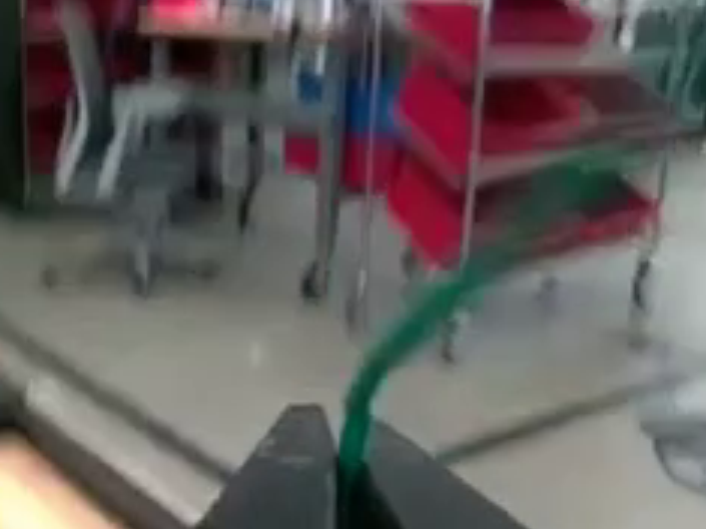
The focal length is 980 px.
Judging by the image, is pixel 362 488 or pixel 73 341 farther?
pixel 73 341

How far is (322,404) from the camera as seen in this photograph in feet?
8.810

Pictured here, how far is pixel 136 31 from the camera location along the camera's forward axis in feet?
13.133

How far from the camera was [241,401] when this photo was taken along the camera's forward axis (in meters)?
2.666

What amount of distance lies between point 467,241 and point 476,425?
68.8 centimetres

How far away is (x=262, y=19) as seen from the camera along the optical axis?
377.9 cm

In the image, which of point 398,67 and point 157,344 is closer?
point 157,344

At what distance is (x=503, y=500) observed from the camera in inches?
87.59

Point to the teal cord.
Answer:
(371, 392)

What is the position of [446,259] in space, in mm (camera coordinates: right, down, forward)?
(283, -12, 3143)

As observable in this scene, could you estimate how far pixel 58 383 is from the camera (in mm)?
2682

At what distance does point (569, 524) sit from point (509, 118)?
4.797 ft

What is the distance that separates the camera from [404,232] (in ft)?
10.862

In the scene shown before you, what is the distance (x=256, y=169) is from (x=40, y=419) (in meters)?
3.638

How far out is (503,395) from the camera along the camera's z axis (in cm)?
285.7

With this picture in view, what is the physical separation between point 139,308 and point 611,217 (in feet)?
5.669

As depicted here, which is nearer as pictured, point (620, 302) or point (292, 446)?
point (292, 446)

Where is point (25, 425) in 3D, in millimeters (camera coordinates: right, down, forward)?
(-224, 110, 640)
